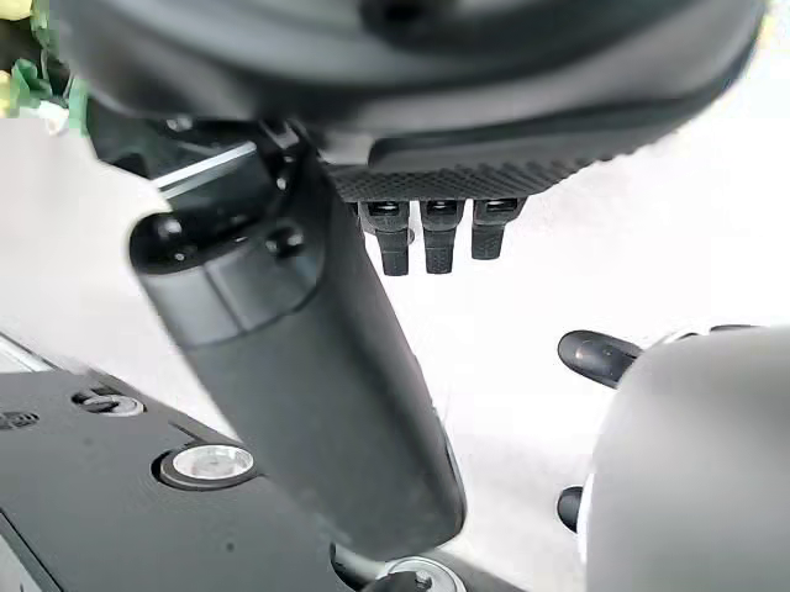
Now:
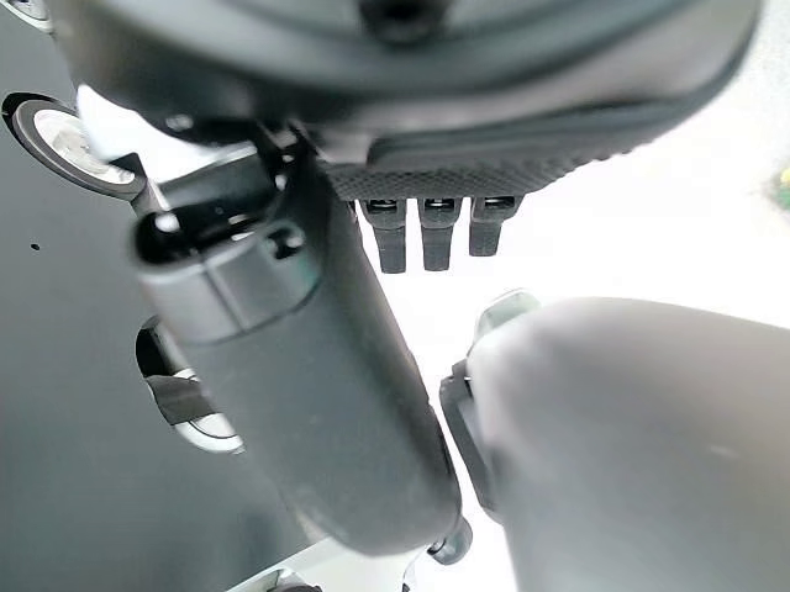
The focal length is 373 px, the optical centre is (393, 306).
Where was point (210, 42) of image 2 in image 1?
on the gripper
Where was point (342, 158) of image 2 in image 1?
on the gripper
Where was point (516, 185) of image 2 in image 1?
on the gripper
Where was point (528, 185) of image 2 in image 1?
on the gripper
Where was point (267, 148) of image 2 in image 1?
on the gripper
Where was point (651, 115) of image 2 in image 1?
on the gripper
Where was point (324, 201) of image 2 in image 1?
on the gripper
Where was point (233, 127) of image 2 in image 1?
on the gripper
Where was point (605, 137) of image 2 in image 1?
on the gripper
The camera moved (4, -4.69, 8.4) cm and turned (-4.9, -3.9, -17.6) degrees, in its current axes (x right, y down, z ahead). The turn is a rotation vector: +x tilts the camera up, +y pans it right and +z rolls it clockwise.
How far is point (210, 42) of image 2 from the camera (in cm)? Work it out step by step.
Match in image 1: it moves with the camera, so can't triangulate
Estimated depth ≈ 4.2 cm
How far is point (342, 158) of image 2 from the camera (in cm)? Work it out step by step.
Match in image 1: it moves with the camera, so can't triangulate
Estimated depth ≈ 6.4 cm
